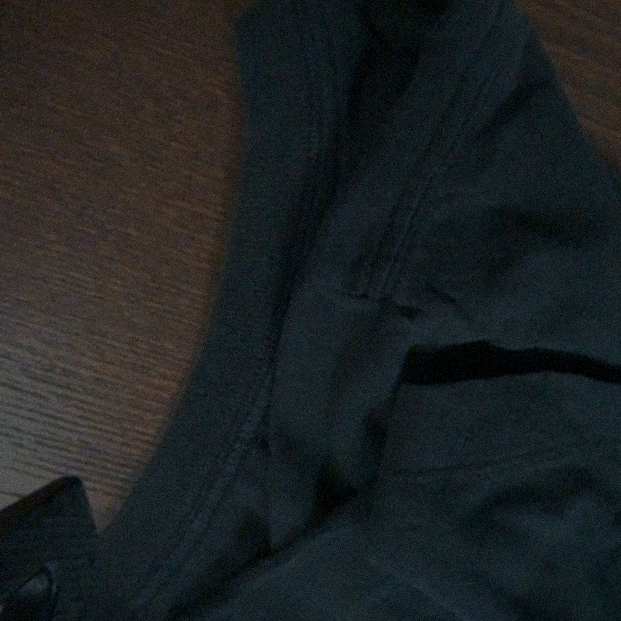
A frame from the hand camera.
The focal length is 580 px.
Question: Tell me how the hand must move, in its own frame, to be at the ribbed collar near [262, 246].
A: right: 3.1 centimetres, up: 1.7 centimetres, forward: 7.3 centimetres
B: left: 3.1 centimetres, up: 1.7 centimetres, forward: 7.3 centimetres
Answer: B

